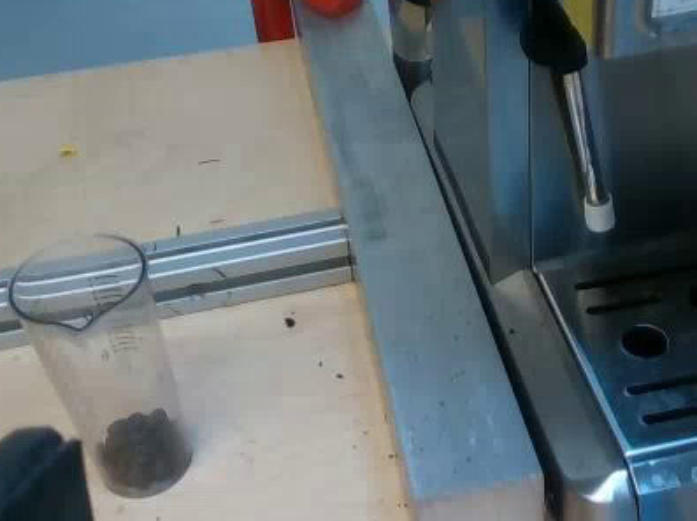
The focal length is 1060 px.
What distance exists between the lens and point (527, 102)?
0.43 m

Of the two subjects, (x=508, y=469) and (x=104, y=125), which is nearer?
(x=508, y=469)

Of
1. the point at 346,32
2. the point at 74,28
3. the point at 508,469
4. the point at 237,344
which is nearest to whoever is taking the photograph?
the point at 508,469

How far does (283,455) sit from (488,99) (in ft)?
0.61

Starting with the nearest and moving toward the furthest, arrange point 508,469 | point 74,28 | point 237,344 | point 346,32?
point 508,469
point 237,344
point 346,32
point 74,28

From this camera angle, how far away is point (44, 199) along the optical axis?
65.3 centimetres

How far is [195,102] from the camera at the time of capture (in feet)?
2.36

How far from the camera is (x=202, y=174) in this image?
65.5cm

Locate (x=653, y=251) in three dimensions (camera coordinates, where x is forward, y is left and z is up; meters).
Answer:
(0.474, -0.138, 0.004)

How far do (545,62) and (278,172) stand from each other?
27.5 centimetres

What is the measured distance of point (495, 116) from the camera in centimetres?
43.2

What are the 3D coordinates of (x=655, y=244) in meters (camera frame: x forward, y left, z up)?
(0.477, -0.139, 0.007)

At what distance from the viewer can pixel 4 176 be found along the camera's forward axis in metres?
0.68

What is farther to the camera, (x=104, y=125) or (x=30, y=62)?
(x=30, y=62)

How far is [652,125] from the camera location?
1.455 feet

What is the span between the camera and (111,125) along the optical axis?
0.71 m

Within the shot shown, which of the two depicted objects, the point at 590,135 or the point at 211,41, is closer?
the point at 590,135

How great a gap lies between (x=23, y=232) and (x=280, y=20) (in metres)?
0.25

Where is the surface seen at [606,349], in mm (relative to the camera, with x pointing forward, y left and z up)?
(433, -106, -37)

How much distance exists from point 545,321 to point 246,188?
247 mm

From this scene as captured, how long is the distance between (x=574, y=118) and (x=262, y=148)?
0.938ft

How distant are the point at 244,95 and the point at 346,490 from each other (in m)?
0.34

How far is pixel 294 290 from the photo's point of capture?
56.3 cm
